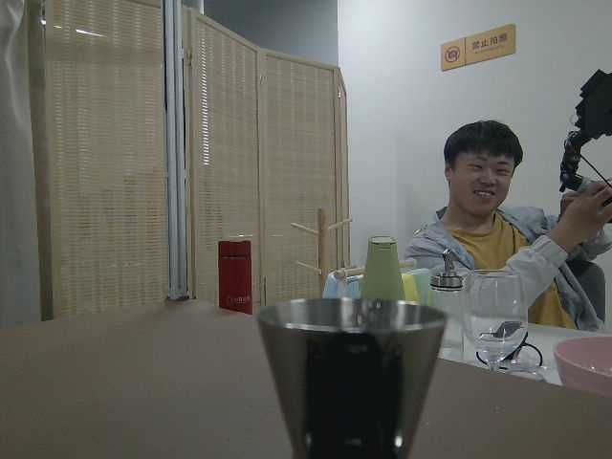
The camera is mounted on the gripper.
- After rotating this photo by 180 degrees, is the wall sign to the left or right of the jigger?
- Left
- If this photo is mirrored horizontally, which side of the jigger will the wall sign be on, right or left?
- Left
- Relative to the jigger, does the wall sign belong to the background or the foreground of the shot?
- The background
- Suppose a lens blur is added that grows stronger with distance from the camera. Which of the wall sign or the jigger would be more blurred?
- The wall sign
